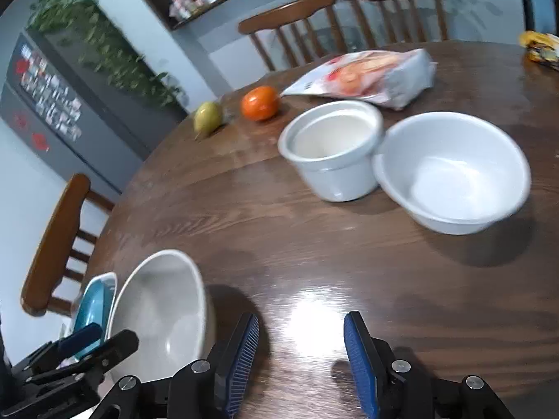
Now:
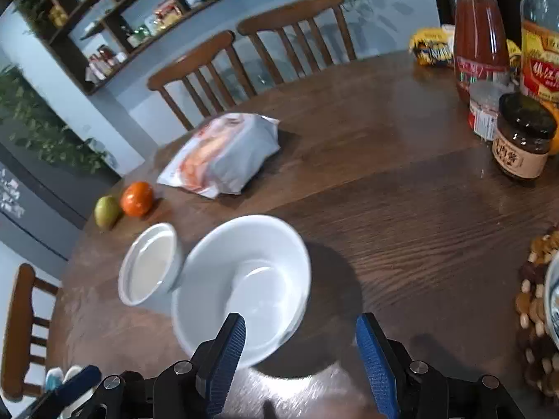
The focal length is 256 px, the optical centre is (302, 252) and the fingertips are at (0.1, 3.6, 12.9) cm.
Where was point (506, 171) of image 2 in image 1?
out of view
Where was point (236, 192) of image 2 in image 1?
[398, 108]
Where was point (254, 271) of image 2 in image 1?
[437, 168]
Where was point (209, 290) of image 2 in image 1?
[403, 168]
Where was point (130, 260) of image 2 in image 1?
[293, 130]
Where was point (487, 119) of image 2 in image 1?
out of view
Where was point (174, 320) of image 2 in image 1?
[381, 179]
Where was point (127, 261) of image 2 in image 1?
[288, 131]
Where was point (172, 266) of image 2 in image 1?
[373, 133]
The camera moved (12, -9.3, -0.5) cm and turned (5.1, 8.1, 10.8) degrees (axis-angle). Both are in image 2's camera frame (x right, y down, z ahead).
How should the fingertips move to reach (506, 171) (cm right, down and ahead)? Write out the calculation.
Same point in image 1: out of view, so can't triangulate
Depth ≈ 16.9 cm
Right of the camera ≈ 18.5 cm
Down from the camera ≈ -7.4 cm
From the fingertips = (right, down, depth) - fingertips = (18.5, -7.4, 16.9) - (0.1, 3.6, 12.9) = (18.4, -11.0, 4.0) cm
Is that point where the fingertips would close? no
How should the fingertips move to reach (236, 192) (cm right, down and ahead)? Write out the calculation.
Same point in image 1: (398, 108)
Lens distortion: too large to triangulate
Depth ≈ 28.1 cm
Right of the camera ≈ -7.5 cm
Down from the camera ≈ -6.9 cm
From the fingertips = (right, down, depth) - fingertips = (-7.5, -6.9, 28.1) - (0.1, 3.6, 12.9) = (-7.6, -10.5, 15.2) cm
Is that point where the fingertips would close? no
